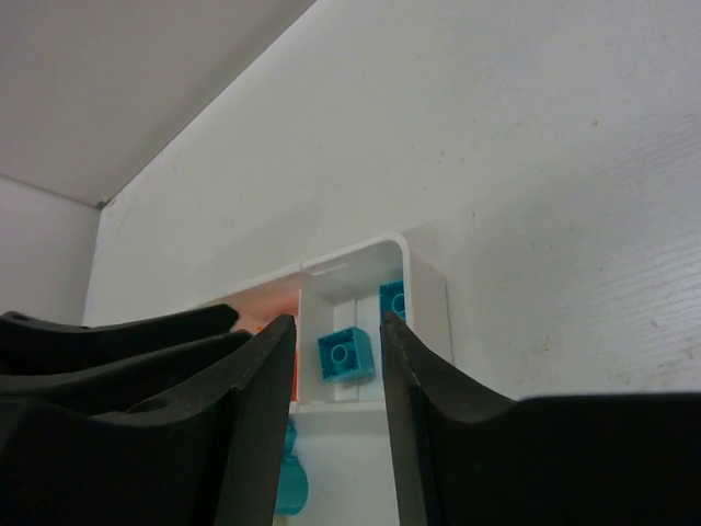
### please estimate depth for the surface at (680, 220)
210mm

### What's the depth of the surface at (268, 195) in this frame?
455mm

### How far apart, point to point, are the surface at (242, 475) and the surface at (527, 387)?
197mm

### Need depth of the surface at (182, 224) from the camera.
580mm

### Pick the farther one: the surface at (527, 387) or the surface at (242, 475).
The surface at (527, 387)

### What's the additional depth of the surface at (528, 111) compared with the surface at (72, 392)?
125mm

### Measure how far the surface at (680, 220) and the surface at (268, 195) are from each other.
353mm

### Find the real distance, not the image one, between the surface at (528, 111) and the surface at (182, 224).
458mm

